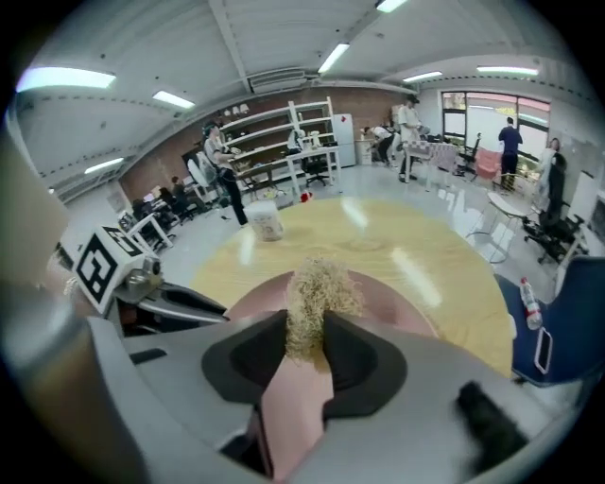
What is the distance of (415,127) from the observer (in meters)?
1.71

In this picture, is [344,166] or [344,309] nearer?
[344,309]

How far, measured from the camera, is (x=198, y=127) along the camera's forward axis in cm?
296.1

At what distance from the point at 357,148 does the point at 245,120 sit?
3.37m

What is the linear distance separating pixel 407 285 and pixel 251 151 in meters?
4.33

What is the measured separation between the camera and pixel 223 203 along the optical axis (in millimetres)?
3296

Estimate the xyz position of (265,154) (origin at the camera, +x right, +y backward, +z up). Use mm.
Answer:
(-1172, -3682, 2553)

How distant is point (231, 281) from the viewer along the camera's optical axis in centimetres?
26.2

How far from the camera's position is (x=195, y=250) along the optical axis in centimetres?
201.8

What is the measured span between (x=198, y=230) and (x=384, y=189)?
3.80 meters

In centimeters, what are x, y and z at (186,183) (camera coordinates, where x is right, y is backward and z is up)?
(-369.1, -349.6, 182.1)

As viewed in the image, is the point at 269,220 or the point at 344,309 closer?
the point at 344,309

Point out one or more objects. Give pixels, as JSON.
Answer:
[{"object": "plate", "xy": [285, 402]}]

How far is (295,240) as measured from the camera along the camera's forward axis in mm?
313

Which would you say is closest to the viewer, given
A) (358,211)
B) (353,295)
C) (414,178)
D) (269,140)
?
(353,295)

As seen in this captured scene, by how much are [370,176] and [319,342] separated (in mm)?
3620

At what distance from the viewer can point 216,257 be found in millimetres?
339

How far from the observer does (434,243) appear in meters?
0.22
